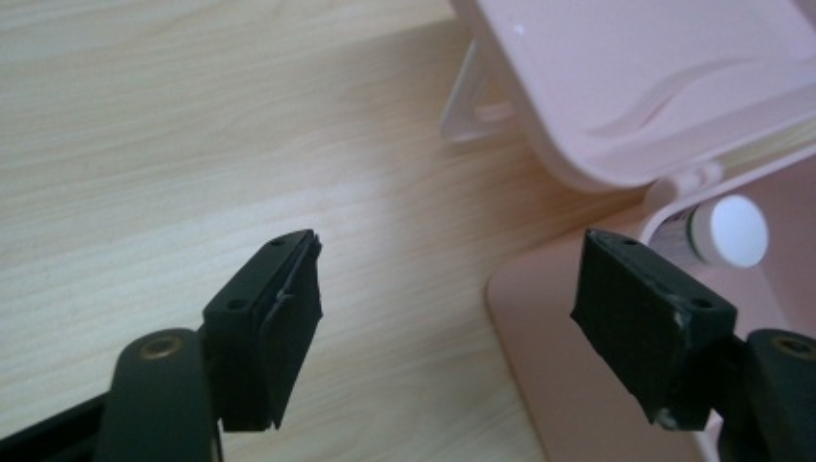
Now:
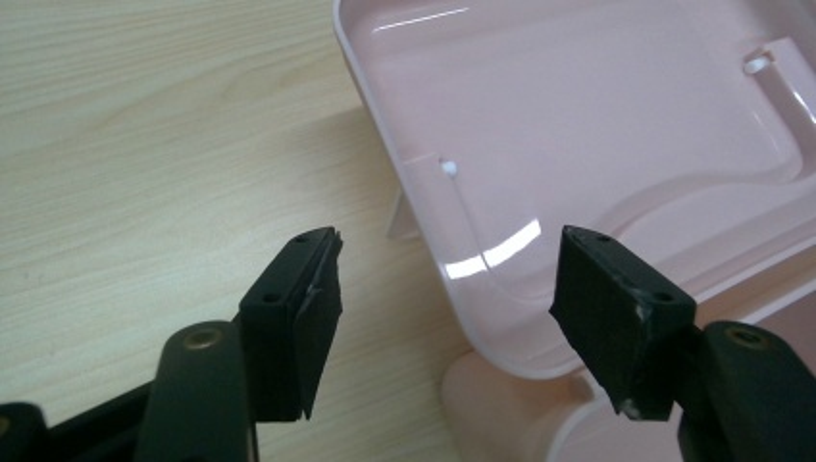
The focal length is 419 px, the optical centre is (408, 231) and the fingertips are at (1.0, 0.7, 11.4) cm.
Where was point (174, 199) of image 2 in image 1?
[228, 103]
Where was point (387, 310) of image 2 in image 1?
[433, 218]
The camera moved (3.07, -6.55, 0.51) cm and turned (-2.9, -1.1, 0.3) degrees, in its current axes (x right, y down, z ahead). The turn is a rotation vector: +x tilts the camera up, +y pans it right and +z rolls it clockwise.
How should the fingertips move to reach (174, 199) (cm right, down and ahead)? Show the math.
Same point in image 1: (228, 103)
Lens distortion: small
Corrected for the turn = (228, 103) rotated by (2.9, 1.1, -0.3) degrees = (234, 82)
Disparity in y = 82 - 199 = -117 px
Pixels from centre = 82 - 231 = -149 px
Depth = (focal length × move down - pixels from centre × move ahead) / disparity = (419 × (-6.55) - (-149) × 0.51) / (-117) = (-2744.45 - (-75.99)) / (-117) = -2668.46 / (-117) = 22.8 cm
Right of the camera = (x - centre x) × depth / focal length = (174 - 408) × 22.8 / 419 = -12.7 cm
Down from the camera = (y - centre y) × depth / focal length = (199 - 231) × 22.8 / 419 = -1.7 cm
Offset = (right, down, depth) - fingertips = (-12.7, -1.7, 22.8) - (1.0, 0.7, 11.4) = (-13.7, -2.4, 11.4) cm
Between the fingers? no
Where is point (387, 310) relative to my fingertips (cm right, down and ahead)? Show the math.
Same point in image 1: (433, 218)
Lens distortion: small
Corrected for the turn = (433, 218) rotated by (2.9, 1.1, -0.3) degrees = (441, 197)
Disparity in y = 197 - 310 = -113 px
Pixels from centre = 197 - 231 = -34 px
Depth = (focal length × move down - pixels from centre × move ahead) / disparity = (419 × (-6.55) - (-34) × 0.51) / (-113) = (-2744.45 - (-17.34)) / (-113) = -2727.11 / (-113) = 24.1 cm
Right of the camera = (x - centre x) × depth / focal length = (387 - 408) × 24.1 / 419 = -1.2 cm
Down from the camera = (y - centre y) × depth / focal length = (310 - 231) × 24.1 / 419 = 4.5 cm
Offset = (right, down, depth) - fingertips = (-1.2, 4.5, 24.1) - (1.0, 0.7, 11.4) = (-2.2, 3.8, 12.7) cm
Between the fingers? no
